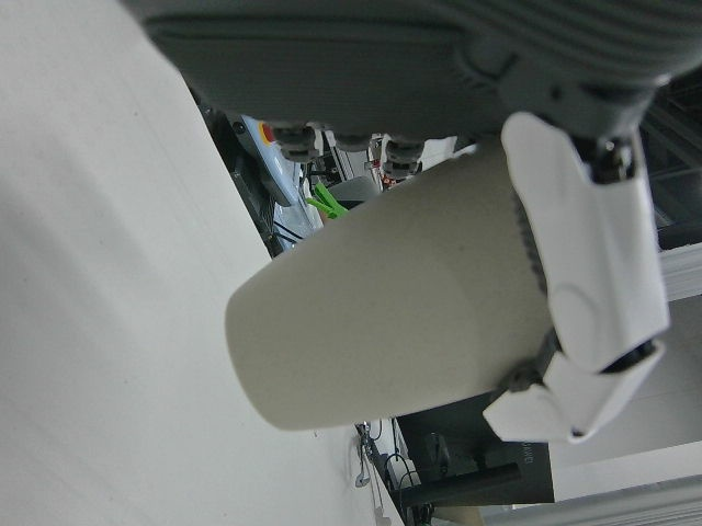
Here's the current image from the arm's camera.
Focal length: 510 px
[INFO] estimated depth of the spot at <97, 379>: 28.4 centimetres
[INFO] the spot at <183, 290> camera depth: 40.5 centimetres
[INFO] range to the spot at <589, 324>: 8.9 centimetres
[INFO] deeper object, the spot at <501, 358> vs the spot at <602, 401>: The spot at <501, 358>
